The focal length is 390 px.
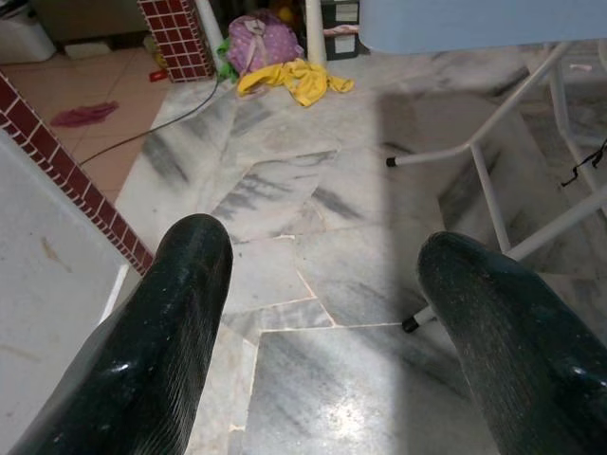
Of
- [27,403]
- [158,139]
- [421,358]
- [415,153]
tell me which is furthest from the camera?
[158,139]

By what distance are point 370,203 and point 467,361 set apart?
958 millimetres

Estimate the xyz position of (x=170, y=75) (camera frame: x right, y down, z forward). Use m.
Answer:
(-0.530, -0.601, 1.483)

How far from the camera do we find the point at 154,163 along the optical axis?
4.055ft

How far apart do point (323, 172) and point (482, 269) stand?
104.7 cm

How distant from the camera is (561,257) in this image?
87.6 cm

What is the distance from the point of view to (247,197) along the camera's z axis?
1.10 meters

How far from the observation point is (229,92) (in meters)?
1.41

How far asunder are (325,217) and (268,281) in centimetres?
22.8

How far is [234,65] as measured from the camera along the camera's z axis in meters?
1.42

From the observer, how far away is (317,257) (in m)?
0.95

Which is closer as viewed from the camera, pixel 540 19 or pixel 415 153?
pixel 540 19

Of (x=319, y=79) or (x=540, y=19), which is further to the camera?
(x=319, y=79)

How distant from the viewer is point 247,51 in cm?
137.9

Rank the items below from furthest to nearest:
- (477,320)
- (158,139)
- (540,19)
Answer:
(158,139)
(540,19)
(477,320)

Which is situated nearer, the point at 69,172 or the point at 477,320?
the point at 477,320

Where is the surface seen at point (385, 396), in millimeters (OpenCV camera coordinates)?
(153, 326, 750)

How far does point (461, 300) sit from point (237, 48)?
4.887ft

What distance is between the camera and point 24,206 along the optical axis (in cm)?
64.3

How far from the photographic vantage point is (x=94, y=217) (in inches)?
30.94

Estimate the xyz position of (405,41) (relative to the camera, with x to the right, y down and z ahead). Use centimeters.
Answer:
(5.0, -9.7, 19.6)

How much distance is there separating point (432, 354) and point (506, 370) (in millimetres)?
784

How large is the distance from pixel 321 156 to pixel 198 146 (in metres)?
0.41
